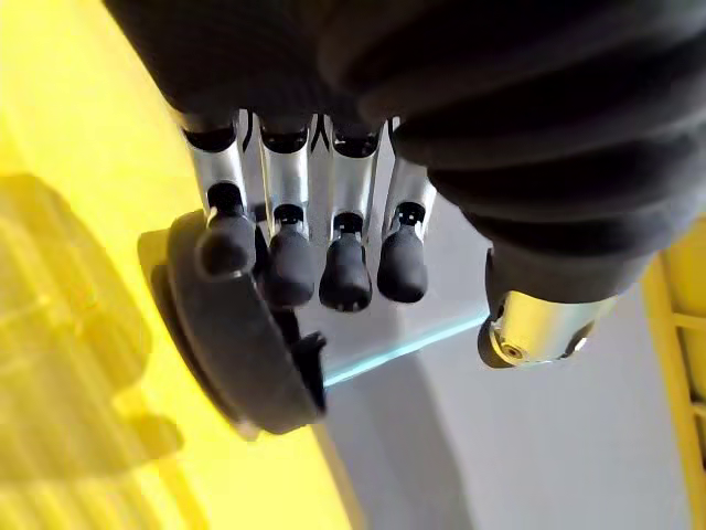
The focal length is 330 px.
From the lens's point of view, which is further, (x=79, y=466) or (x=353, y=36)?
(x=79, y=466)

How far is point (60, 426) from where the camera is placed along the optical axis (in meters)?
0.125

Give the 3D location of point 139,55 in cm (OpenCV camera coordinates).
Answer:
(-4.3, -4.4, 6.6)

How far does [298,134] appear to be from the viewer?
116 millimetres

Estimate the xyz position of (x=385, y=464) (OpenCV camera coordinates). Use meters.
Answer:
(0.049, 0.360, 0.644)

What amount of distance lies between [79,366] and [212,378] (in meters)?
0.050

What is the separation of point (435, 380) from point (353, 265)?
2.297 ft

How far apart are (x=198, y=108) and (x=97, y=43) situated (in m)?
0.161

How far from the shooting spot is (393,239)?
5.43 inches

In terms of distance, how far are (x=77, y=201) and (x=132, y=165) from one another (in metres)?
0.037

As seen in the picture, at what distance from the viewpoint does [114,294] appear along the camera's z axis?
0.150 m

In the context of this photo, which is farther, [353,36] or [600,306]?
[600,306]

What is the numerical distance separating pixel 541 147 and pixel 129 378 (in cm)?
17.4

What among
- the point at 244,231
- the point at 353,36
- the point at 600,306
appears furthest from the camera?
the point at 244,231

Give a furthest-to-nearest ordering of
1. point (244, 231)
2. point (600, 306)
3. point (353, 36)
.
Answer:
point (244, 231) > point (600, 306) > point (353, 36)

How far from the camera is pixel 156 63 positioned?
0.207 ft

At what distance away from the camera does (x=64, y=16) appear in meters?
0.158

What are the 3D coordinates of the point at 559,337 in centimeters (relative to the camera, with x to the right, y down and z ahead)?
(5.5, 1.7, 9.2)

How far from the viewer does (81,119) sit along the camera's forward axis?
158 mm

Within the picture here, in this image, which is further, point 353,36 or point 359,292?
point 359,292

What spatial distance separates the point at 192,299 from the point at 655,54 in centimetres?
16.6

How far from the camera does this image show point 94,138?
6.34 inches

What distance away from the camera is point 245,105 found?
6.9cm
